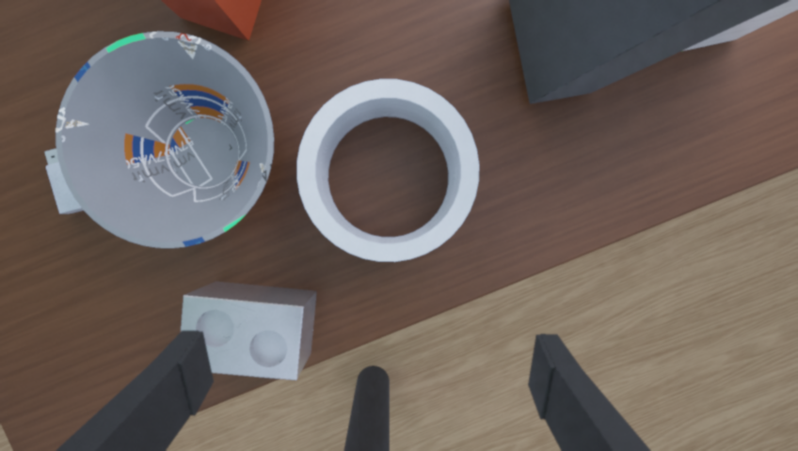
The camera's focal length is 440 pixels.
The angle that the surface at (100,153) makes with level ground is 56°.
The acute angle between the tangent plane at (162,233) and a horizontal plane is 58°.
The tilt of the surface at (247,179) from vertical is 34°.
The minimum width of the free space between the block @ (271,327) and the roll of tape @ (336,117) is 0.04 m.
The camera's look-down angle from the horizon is 87°.
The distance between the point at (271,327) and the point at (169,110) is 0.14 m.
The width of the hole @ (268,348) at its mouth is 0.02 m.
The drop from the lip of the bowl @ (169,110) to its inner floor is 0.05 m.
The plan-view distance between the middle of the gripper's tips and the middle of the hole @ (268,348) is 0.06 m.
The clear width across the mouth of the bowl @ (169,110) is 0.10 m.
